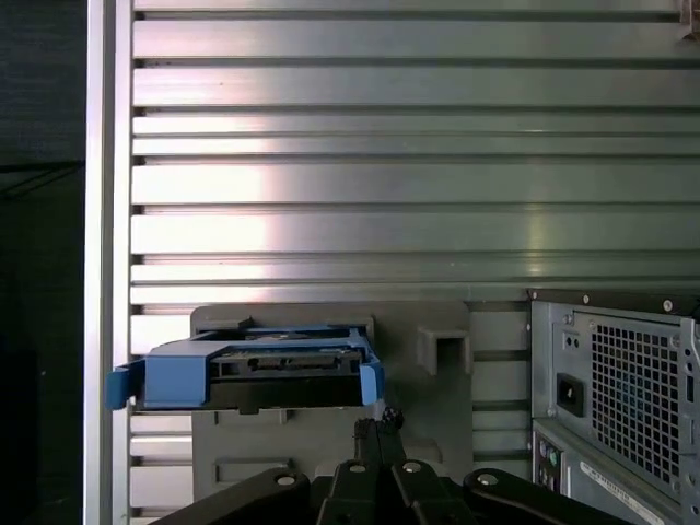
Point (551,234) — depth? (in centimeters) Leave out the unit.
34.5
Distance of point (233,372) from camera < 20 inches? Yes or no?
yes
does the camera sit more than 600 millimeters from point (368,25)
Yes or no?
no
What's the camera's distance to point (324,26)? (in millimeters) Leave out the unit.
344
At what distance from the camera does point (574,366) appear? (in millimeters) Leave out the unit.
298
